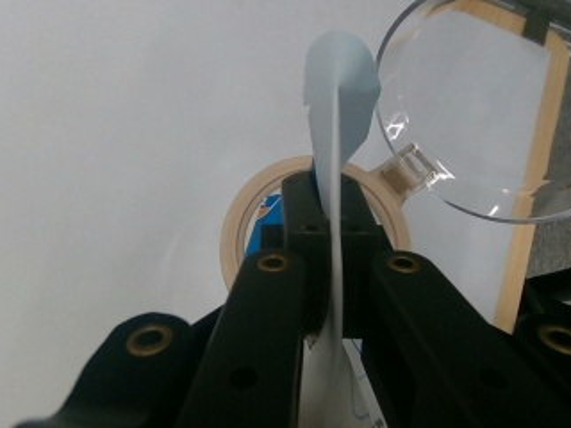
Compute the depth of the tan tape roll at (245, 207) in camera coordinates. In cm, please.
Roughly 15.8 centimetres.
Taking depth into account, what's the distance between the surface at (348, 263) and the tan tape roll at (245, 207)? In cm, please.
Roughly 7.7 centimetres.
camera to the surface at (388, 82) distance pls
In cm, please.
Roughly 12.2 centimetres.
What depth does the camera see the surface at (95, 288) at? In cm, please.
Roughly 23.3 centimetres.
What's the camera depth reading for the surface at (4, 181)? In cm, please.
Roughly 23.9 centimetres.
